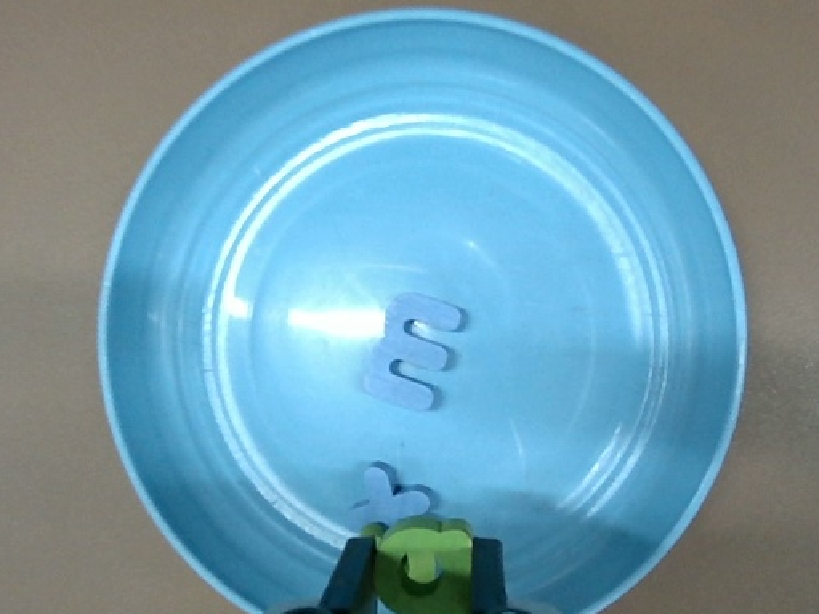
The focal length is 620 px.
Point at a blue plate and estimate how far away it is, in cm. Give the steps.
Position in the image: (425, 250)
Edge pixels: (101, 304), (744, 323)
Apparent size = √((744 − 101)² + (323 − 304)²) = 643 px
Real size ≈ 19.6 cm
Distance from the camera = focal length × real size / apparent size = 620 × 19.6 / 643 = 18.9 cm
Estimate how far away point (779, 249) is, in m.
0.20
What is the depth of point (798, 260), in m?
0.20
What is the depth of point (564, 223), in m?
0.20
